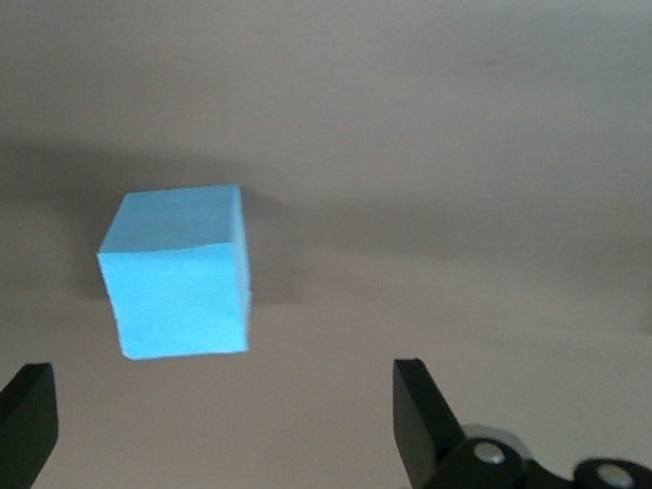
Query: Are my fingertips within 20 centimeters of the blue block at pixel 175,273?
Result: yep
